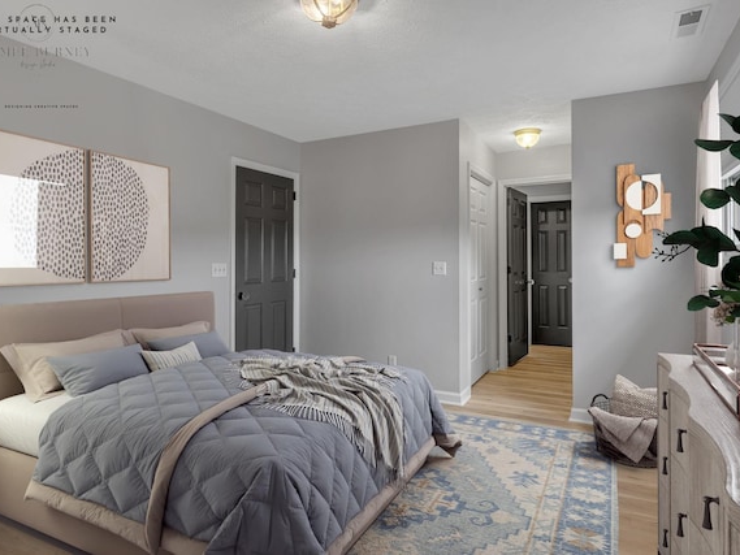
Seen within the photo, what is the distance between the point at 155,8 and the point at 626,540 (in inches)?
136

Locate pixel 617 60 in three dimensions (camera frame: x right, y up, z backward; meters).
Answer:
(1.58, 1.39, -2.93)

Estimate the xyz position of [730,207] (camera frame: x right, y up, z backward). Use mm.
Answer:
(2181, 426, -2764)

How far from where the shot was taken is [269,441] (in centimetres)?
177

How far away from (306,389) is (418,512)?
84 cm

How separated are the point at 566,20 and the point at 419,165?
1.96 metres

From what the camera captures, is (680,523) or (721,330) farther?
(721,330)

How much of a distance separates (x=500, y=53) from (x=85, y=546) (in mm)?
3343

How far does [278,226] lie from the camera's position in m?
4.67

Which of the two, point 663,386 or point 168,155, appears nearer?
point 663,386

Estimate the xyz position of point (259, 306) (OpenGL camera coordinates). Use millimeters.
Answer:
(-1053, -272, -4431)

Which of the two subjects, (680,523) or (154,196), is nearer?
(680,523)

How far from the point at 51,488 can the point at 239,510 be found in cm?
107

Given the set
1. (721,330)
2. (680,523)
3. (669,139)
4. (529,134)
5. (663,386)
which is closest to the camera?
(680,523)

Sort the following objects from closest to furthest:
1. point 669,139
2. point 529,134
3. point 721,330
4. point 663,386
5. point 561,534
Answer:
point 663,386 < point 561,534 < point 721,330 < point 669,139 < point 529,134

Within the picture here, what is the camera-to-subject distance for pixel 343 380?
8.14ft

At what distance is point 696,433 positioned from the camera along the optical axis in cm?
116

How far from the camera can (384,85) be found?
11.0 feet

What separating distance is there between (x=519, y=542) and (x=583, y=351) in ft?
6.32

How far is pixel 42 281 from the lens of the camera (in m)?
2.81

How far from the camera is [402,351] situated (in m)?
4.41

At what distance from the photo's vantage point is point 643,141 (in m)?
3.41

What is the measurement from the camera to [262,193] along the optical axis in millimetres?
4470
